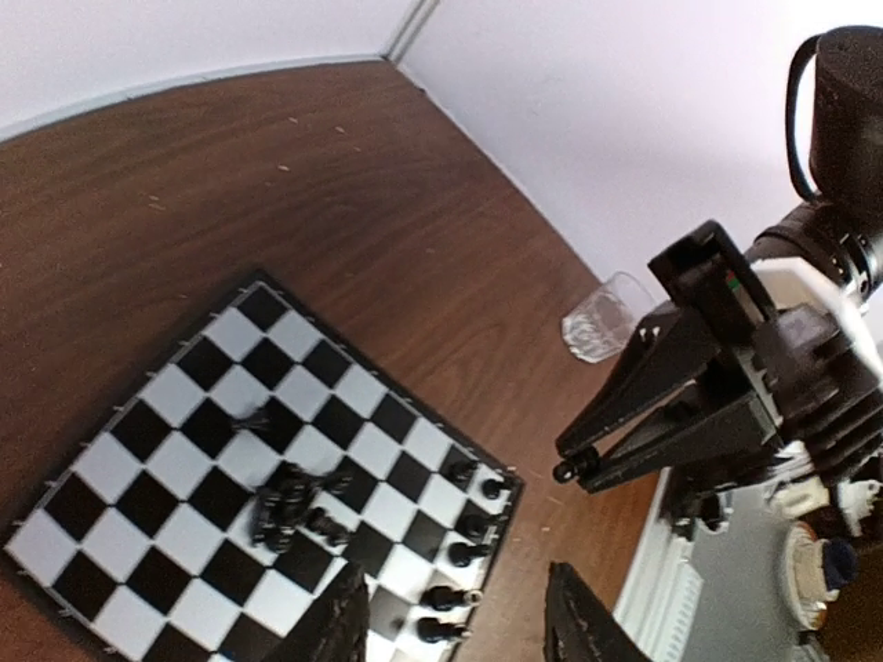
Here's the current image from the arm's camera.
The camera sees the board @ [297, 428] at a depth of 0.293 m.
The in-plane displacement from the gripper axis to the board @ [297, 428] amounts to 0.107 m left and 0.085 m down.
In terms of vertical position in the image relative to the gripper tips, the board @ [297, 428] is further up.
